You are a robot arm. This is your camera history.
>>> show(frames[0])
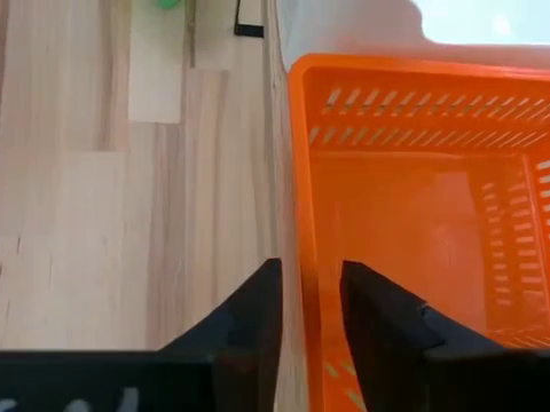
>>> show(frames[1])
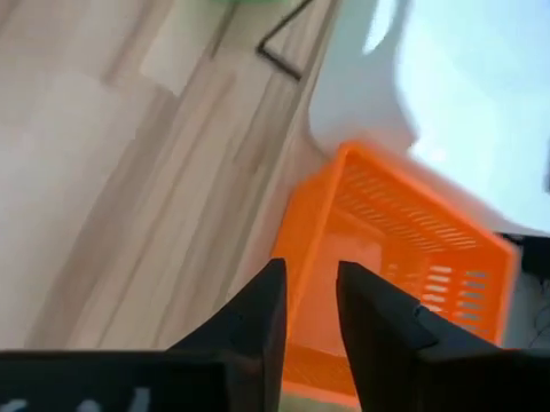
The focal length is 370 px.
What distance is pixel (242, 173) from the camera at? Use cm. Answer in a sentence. That's 37.1 cm.
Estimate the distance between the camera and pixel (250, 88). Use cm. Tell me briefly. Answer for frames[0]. Close to 33.0 cm.
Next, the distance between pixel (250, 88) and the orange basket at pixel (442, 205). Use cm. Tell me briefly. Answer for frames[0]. roughly 20.3 cm
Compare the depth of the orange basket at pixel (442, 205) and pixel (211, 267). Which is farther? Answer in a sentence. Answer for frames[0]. Pixel (211, 267) is the farther one.
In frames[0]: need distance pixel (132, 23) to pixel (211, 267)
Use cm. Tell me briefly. About 21.9 cm apart.
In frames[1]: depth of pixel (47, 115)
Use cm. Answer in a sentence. That's 29.1 cm.
